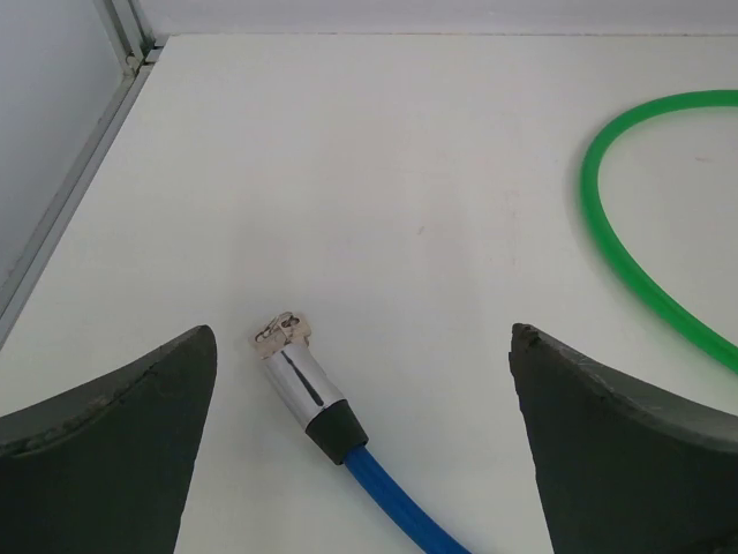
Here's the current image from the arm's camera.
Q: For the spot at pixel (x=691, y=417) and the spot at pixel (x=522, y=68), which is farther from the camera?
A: The spot at pixel (x=522, y=68) lies farther out.
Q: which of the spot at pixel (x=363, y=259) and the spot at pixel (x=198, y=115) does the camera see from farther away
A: It's the spot at pixel (x=198, y=115).
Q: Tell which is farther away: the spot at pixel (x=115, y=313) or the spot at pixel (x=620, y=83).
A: The spot at pixel (x=620, y=83) is the farther one.
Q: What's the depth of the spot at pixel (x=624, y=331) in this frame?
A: About 28.0 centimetres.
